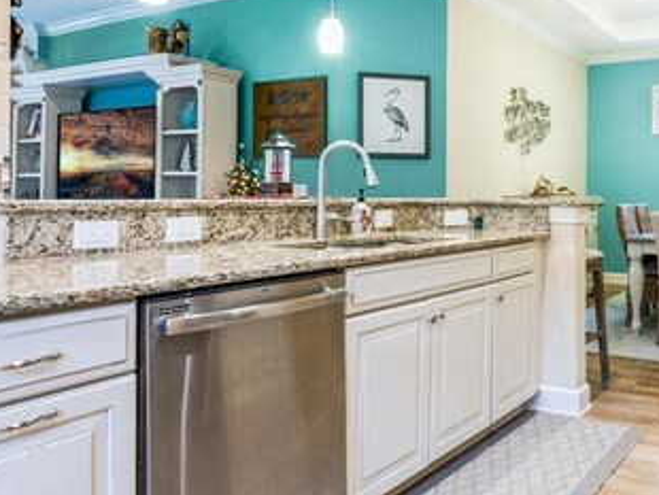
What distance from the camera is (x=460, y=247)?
246 centimetres

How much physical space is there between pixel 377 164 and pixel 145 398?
134 inches

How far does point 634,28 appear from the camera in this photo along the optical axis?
21.2ft

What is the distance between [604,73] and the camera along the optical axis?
22.9 ft

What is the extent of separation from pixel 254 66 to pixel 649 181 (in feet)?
14.8

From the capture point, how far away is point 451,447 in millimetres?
2482

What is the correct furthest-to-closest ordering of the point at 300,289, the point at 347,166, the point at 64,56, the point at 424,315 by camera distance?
1. the point at 64,56
2. the point at 347,166
3. the point at 424,315
4. the point at 300,289

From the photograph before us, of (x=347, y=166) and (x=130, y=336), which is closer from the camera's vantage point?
(x=130, y=336)

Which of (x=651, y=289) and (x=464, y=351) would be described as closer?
(x=464, y=351)

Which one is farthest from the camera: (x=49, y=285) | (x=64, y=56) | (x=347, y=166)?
(x=64, y=56)

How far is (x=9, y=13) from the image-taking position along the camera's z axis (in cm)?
200

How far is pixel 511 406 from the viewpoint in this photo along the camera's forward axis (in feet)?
9.37

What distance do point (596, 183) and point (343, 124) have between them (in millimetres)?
3953

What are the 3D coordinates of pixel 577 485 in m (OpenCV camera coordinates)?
(0.93, 0.90, 2.32)

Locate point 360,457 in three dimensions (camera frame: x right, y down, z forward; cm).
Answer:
(11, 66, 208)

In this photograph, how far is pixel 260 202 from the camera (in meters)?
2.66

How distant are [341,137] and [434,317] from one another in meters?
2.57

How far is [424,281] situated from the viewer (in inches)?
90.8

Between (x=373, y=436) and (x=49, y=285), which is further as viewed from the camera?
(x=373, y=436)

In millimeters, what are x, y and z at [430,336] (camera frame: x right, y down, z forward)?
(379, 326, 2351)

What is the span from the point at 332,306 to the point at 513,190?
13.8 ft

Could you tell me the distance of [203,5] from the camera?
5.48m

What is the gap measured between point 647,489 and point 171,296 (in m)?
1.85
